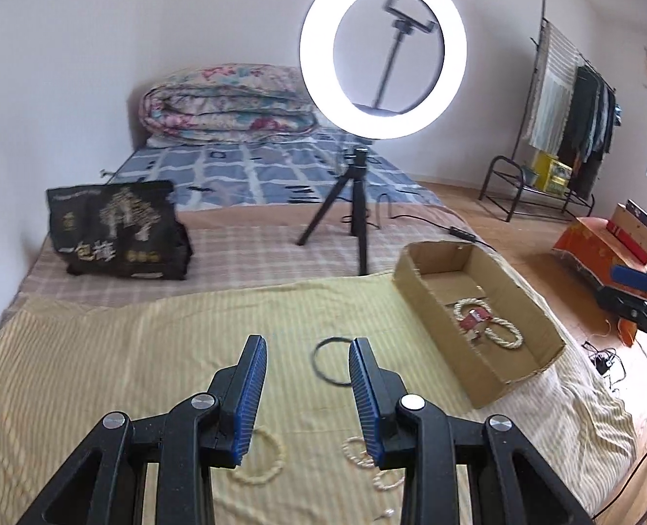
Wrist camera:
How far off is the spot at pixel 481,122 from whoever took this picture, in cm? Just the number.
180.4

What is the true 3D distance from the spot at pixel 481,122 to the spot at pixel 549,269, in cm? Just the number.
116.6

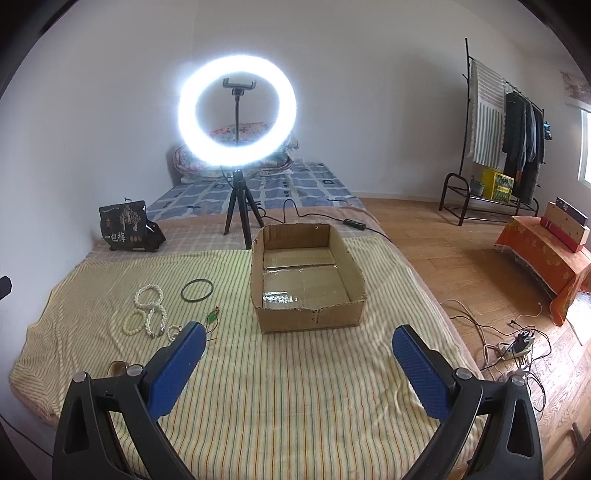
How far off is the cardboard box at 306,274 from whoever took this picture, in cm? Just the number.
45.8

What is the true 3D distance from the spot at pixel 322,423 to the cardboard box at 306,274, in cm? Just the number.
29.0

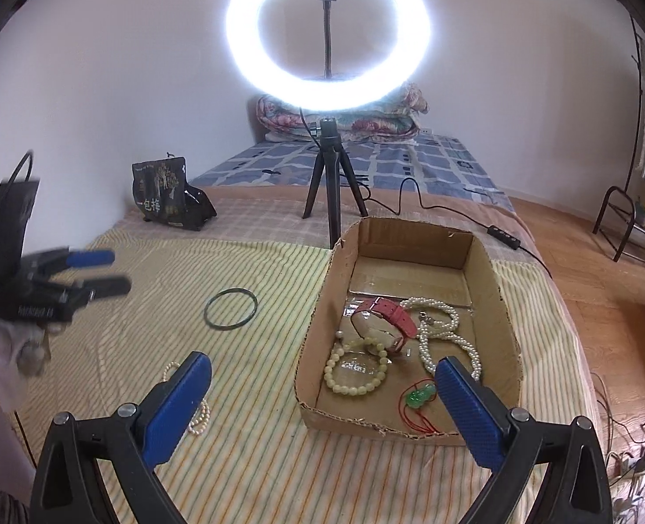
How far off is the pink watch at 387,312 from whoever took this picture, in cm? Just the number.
22.5

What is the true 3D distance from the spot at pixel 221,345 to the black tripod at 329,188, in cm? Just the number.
26.5

